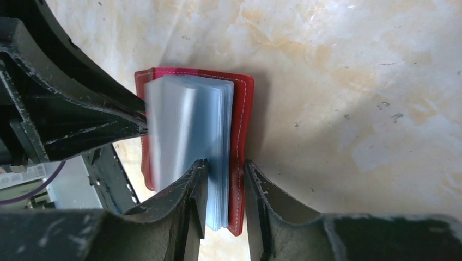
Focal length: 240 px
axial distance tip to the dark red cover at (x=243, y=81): 30mm
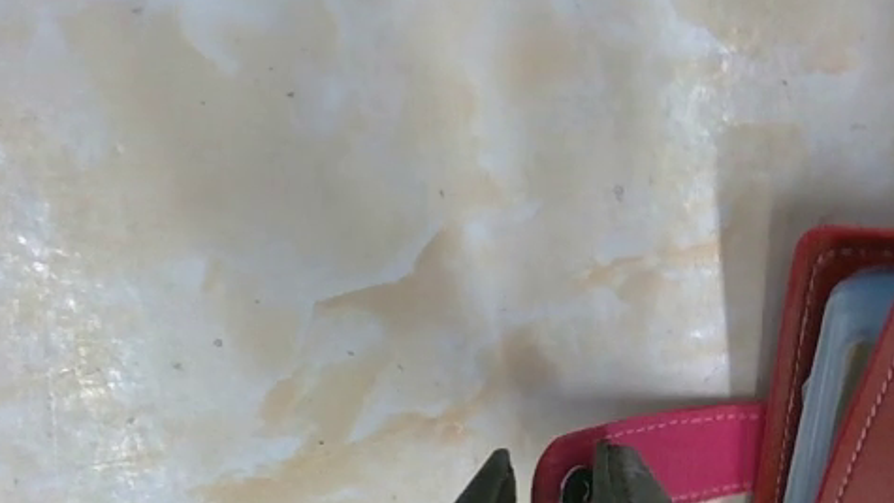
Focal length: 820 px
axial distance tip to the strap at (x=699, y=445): 14mm
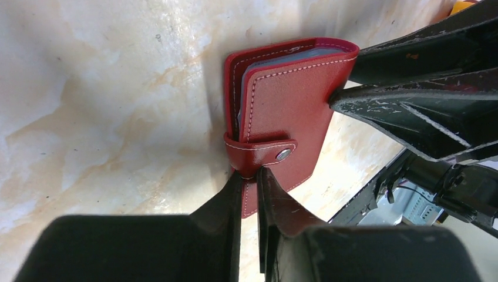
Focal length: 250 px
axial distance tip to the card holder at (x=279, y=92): 15mm
